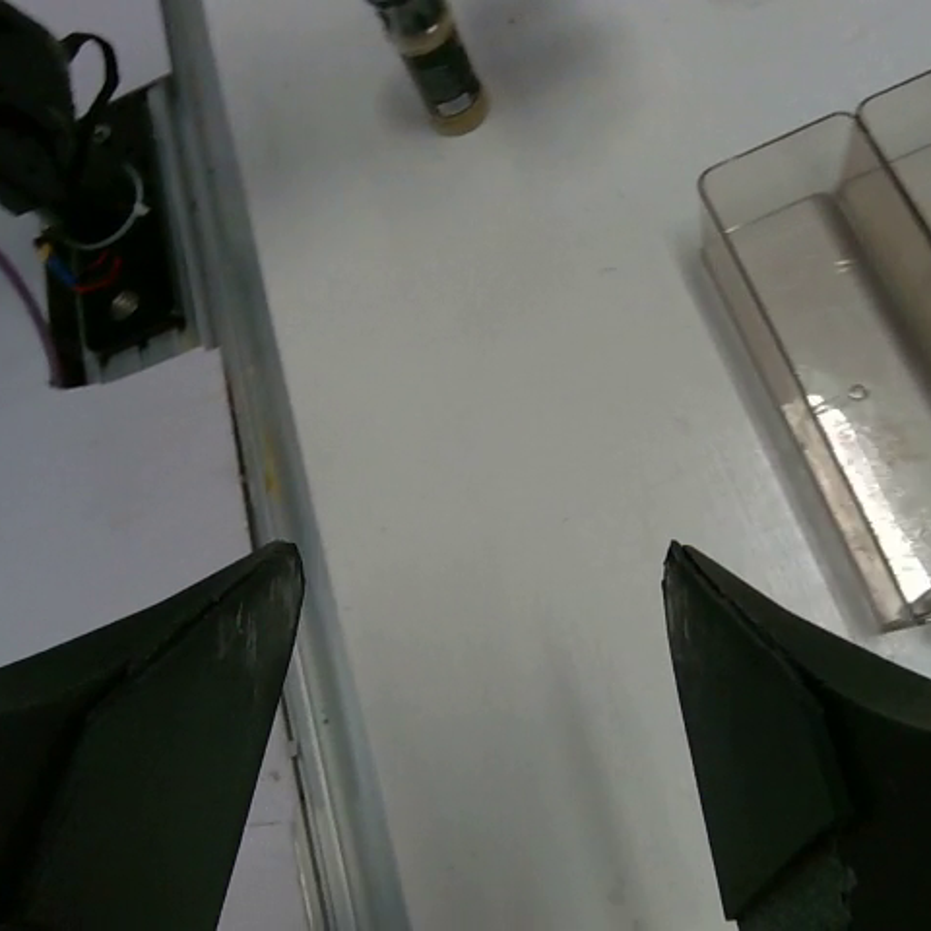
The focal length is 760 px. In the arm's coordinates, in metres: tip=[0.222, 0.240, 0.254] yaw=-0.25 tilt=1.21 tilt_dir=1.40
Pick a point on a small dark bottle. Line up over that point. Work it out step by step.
Small dark bottle: at (443, 92)
Spot straight below the gripper: (612, 659)
Gap right in the picture ≈ -0.083 m
Gap up in the picture ≈ 0.326 m
Picture right, in the arm's axes = (cos(yaw), sin(yaw)) = (cos(-0.25), sin(-0.25)) = (0.969, -0.247)
Picture up, in the arm's axes = (-sin(yaw), cos(yaw)) = (0.247, 0.969)
Move = gap right · picture right + gap up · picture up = -0.083 · (0.969, -0.247) + 0.326 · (0.247, 0.969) = (0.000, 0.336) m
New position = tip + move = (0.222, 0.240) + (0.000, 0.336) = (0.222, 0.576) m
Distance to move = √(0.000² + 0.336²) = 0.336 m
Already lined up (within 0.02 m)? 0.336 ≥ 0.02, so no
